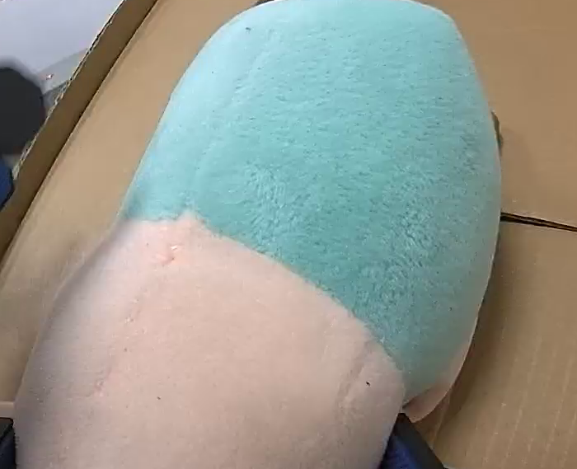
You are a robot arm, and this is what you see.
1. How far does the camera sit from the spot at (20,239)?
About 5.9 inches.
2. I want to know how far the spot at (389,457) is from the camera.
About 3.9 inches.
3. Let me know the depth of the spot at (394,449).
About 3.8 inches.
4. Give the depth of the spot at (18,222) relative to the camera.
About 6.0 inches.
